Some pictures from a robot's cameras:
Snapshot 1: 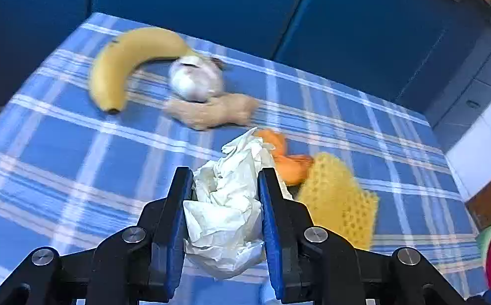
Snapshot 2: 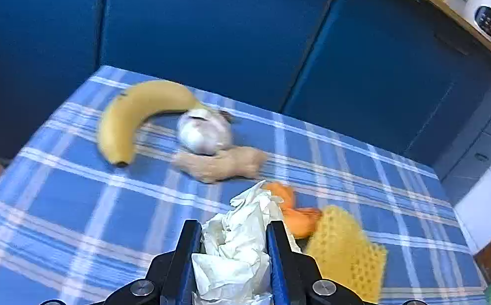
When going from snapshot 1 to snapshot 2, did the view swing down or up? Up.
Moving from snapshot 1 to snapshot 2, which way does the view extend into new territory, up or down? Up.
